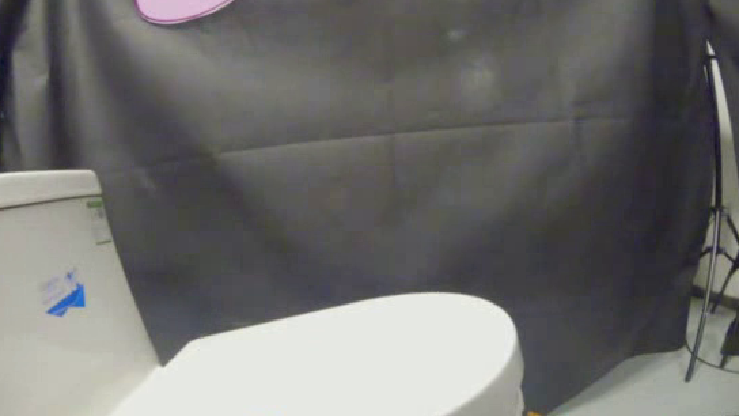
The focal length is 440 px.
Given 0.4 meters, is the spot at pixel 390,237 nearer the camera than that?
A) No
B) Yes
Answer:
A
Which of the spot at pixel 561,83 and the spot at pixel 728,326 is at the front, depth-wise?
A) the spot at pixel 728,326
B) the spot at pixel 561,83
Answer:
B
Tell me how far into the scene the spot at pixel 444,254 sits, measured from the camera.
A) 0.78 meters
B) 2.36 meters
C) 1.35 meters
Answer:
A
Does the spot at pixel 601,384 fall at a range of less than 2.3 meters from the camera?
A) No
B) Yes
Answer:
B
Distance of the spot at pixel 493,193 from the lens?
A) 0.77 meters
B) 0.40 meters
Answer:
A
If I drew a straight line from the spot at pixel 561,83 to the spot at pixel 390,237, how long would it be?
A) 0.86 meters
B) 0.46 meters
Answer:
B
